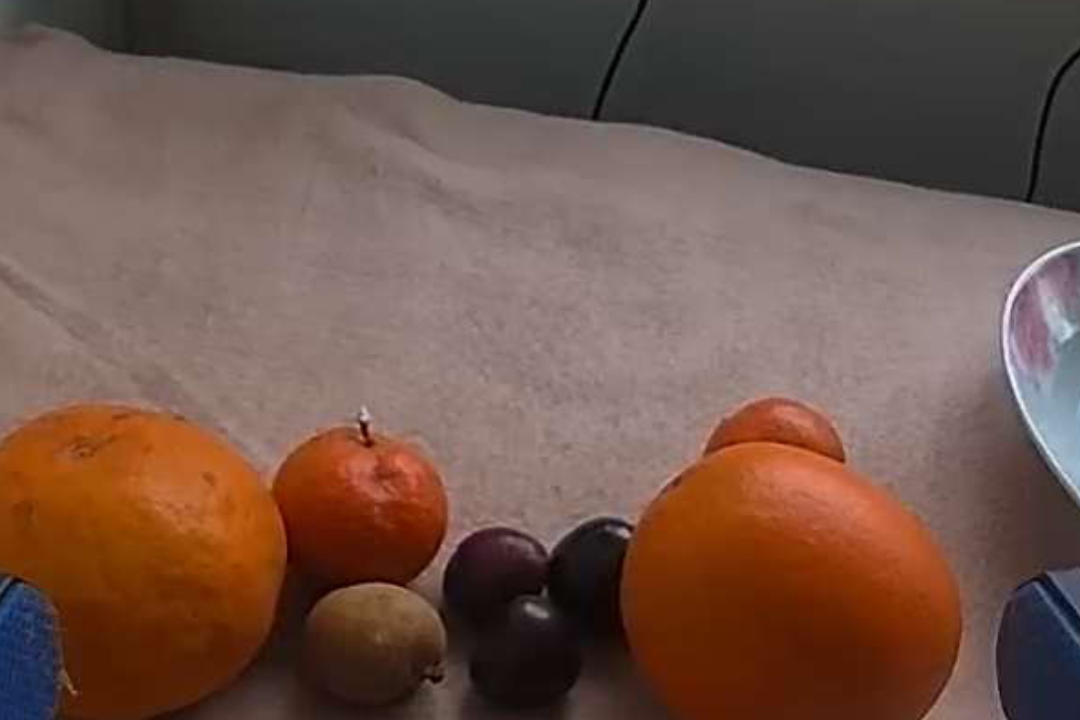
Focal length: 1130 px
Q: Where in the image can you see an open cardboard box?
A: I can't spot any open cardboard box.
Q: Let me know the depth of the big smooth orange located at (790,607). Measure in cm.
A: 20.1cm
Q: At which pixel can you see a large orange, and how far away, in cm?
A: (117,561), 19.1cm
